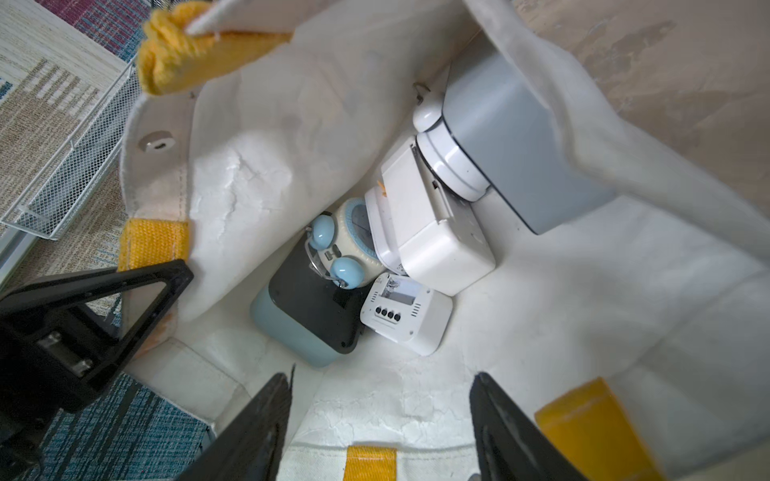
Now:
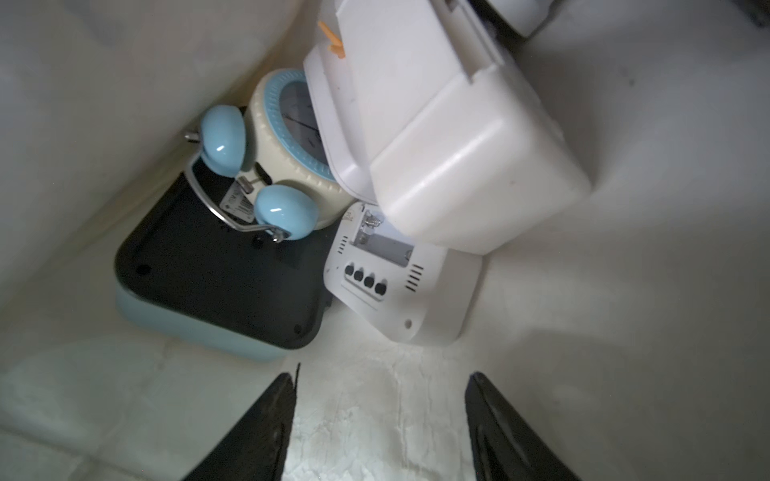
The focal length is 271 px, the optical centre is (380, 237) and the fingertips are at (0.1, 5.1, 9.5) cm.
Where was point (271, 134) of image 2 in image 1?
[346, 231]
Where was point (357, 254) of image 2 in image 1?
[383, 301]
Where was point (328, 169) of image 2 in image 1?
[374, 251]
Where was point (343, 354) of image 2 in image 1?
[367, 366]
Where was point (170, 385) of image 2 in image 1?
[269, 364]
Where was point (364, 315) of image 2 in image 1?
[386, 332]
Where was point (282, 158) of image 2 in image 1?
[350, 244]
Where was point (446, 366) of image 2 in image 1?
[429, 366]
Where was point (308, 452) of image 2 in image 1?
[345, 414]
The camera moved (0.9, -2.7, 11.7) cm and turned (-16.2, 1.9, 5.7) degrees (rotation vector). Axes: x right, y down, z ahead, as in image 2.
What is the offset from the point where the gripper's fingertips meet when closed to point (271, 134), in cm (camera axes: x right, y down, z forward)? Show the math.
Match in image 1: (346, 231)
Lens distortion: small
Without the rotation = (346, 231) rotated by (16.2, -1.9, -5.7) degrees = (331, 156)
Shift in x = 331 - 271 = 60 px
Pixels from centre = 331 - 380 = -49 px
Depth = (focal length · move right - pixels from centre · move ahead) / shift = (271 · 0.9 - (-49) · 11.7) / 60 = (243.9 - (-573.3)) / 60 = 817.2 / 60 = 13.6 cm
Right of the camera ≈ -5.5 cm
Down from the camera ≈ -4.8 cm
Offset = (right, down, depth) - fingertips = (-5.5, -4.8, 13.6) - (0.1, 5.1, 9.5) = (-5.6, -9.9, 4.1) cm
Would closing now pinch that exact spot? no
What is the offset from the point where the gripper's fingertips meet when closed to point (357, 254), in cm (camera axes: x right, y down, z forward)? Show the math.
Match in image 1: (383, 301)
Lens distortion: small, but non-square pixels can throw off triangulation
Estimated depth ≈ 14.9 cm
Right of the camera = (x - centre x) · depth / focal length = (357 - 380) · 14.9 / 271 = -1.3 cm
Down from the camera = (y - centre y) · depth / focal length = (254 - 237) · 14.9 / 271 = 0.9 cm
Offset = (right, down, depth) - fingertips = (-1.3, 0.9, 14.9) - (0.1, 5.1, 9.5) = (-1.4, -4.2, 5.4) cm
Would closing now pinch that exact spot? no
